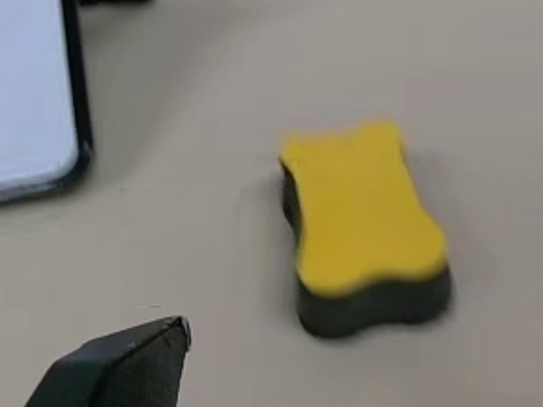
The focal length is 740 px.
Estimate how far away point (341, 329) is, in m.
0.18
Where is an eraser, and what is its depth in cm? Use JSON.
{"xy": [373, 267], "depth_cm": 17.2}
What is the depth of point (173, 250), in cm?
21.5
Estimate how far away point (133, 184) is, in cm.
24.2
